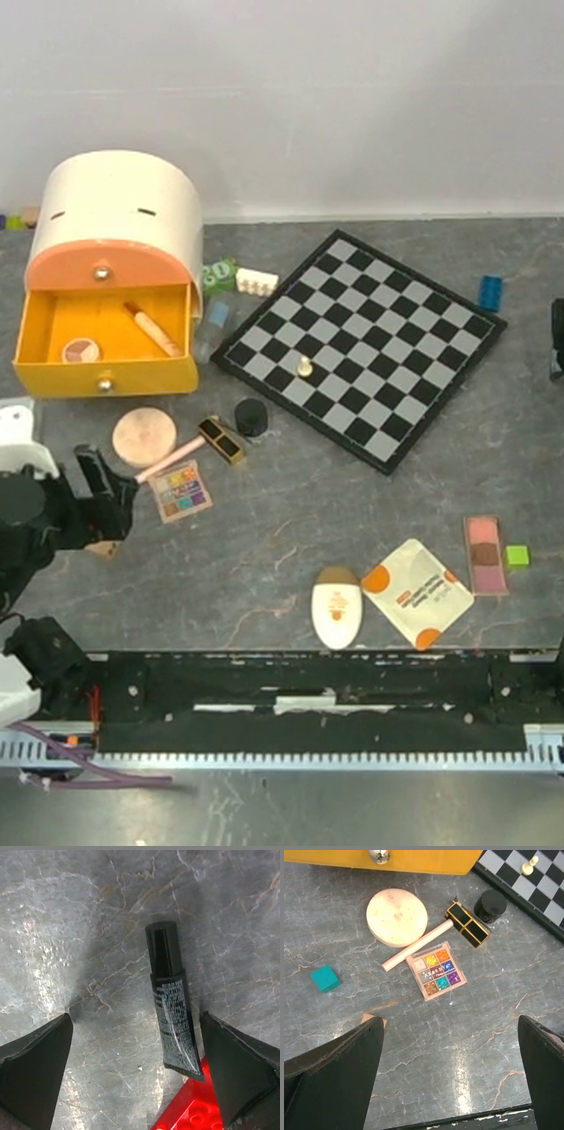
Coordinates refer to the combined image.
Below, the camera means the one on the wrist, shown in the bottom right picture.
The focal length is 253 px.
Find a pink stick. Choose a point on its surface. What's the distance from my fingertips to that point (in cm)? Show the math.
Where the fingertips would meet: at (449, 1022), depth ≈ 14.9 cm
Pink stick: at (418, 945), depth ≈ 37.2 cm
Forward = object depth − fingertip depth = 37.2 − 14.9 = 22.3 cm
Right of the fingertips ≈ -4.9 cm
Down from the fingertips ≈ -8.6 cm
Straight-line distance = √(forward² + right² + down²) = √(22.3² + (-4.9)² + (-8.6)²) = 24.4 cm
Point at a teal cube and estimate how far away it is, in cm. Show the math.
Position in the image: (326, 979)
Edge pixels: (319, 968), (332, 989)
Apparent size = √((332 − 319)² + (989 − 968)²) = 25 px
Real size ≈ 3.1 cm
Distance from the camera = focal length × real size / apparent size = 253 × 3.1 / 25 = 31.4 cm
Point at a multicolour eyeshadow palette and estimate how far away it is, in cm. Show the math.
Position in the image: (438, 970)
Edge pixels: (426, 949), (446, 992)
Apparent size = √((446 − 426)² + (992 − 949)²) = 47 px
Real size ≈ 7.1 cm
Distance from the camera = focal length × real size / apparent size = 253 × 7.1 / 47 = 38.2 cm
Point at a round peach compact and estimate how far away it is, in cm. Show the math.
Position in the image: (396, 916)
Edge pixels: (374, 895), (418, 938)
Apparent size = √((418 − 374)² + (938 − 895)²) = 62 px
Real size ≈ 8.9 cm
Distance from the camera = focal length × real size / apparent size = 253 × 8.9 / 62 = 36.3 cm
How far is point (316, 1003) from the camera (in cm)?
33.0
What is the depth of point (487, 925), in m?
0.424
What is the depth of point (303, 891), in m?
0.353
